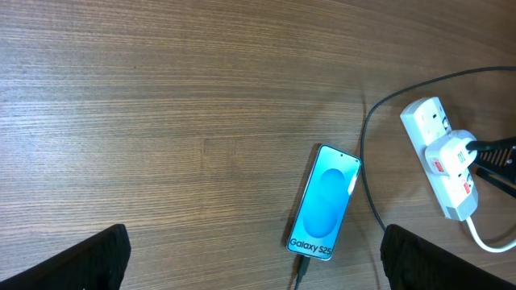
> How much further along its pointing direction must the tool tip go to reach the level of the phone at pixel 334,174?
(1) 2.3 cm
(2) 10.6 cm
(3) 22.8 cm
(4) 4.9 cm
(3) 22.8 cm
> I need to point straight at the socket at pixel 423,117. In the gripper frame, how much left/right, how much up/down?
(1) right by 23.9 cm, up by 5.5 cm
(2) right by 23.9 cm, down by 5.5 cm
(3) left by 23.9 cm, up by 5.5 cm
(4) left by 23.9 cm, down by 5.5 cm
(2) right by 23.9 cm, down by 5.5 cm
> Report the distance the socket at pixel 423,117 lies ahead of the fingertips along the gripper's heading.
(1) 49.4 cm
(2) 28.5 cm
(2) 28.5 cm
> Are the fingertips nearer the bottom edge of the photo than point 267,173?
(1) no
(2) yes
(2) yes
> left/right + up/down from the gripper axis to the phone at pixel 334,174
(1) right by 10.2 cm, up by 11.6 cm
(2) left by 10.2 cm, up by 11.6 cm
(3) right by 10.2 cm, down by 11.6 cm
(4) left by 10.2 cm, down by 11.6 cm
(3) right by 10.2 cm, down by 11.6 cm
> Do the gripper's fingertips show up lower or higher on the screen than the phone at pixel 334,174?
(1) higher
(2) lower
(2) lower
